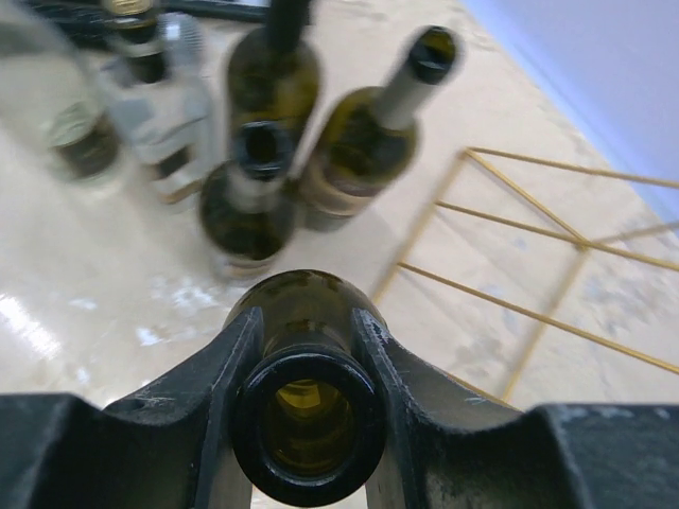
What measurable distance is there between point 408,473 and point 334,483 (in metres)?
0.028

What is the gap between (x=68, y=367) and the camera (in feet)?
1.408

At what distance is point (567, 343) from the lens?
56.6 cm

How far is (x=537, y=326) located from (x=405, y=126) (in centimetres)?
36.2

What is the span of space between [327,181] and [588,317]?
40.2cm

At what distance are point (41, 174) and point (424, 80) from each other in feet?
1.330

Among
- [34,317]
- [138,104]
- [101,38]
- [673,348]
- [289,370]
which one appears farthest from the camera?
[673,348]

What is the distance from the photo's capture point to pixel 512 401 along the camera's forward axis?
0.536 meters

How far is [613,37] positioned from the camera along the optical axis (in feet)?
1.791

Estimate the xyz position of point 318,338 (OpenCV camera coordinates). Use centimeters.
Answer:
(-0.5, 2.0, 11.0)

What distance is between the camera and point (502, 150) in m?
0.589

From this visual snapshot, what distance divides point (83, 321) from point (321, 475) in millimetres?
426

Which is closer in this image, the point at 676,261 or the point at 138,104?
the point at 138,104

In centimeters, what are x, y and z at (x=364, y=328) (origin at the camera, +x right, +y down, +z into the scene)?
(0.6, 2.0, 12.3)

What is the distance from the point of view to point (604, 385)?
1.866ft

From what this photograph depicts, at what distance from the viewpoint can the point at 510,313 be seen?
554 millimetres

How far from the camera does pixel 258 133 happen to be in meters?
0.211

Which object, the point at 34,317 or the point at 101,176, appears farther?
the point at 101,176

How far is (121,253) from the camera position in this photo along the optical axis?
1.503 feet

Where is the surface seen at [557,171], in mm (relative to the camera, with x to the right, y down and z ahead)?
(277, -106, 604)

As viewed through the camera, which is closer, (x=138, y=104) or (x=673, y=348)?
(x=138, y=104)

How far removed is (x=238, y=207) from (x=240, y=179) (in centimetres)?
4.3

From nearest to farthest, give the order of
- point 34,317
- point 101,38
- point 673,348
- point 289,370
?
point 289,370 < point 34,317 < point 101,38 < point 673,348
